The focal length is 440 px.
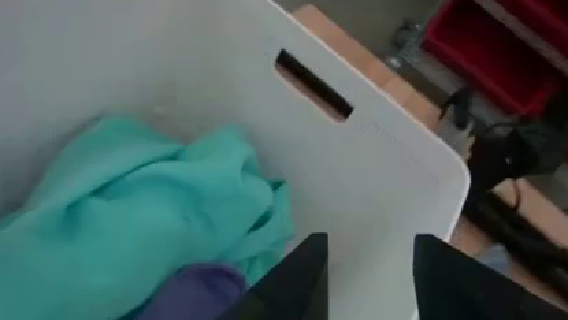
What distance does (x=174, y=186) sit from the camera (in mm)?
334

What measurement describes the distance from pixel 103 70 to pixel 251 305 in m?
0.336

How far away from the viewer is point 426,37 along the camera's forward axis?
5.755ft

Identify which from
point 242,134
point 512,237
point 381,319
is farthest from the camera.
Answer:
point 512,237

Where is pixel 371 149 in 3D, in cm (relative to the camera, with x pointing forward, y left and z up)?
(38.1, -7.7, 0.9)

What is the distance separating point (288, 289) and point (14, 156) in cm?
32.7

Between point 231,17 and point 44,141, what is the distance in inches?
7.01

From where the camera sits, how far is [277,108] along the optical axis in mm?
415

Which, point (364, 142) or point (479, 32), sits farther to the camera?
point (479, 32)

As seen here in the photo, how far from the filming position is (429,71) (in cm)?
182.7

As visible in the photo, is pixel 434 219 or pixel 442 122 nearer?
pixel 434 219

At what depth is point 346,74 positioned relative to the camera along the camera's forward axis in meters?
0.362

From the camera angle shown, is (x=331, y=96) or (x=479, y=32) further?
(x=479, y=32)

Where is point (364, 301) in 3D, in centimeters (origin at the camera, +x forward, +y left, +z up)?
(32.9, -6.2, -10.8)

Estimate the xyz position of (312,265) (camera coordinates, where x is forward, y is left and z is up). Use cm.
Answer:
(8.3, -0.6, -2.0)

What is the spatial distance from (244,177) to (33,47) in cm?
16.5

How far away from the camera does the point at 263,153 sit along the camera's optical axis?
45.0cm

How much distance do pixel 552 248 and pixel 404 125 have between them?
429mm

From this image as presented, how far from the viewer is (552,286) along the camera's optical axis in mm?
618

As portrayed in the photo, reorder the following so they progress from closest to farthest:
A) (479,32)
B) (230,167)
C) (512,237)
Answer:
(230,167), (512,237), (479,32)

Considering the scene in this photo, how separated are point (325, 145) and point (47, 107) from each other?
219 millimetres

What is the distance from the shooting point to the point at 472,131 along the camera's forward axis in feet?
2.363

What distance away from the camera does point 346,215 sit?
1.400 ft
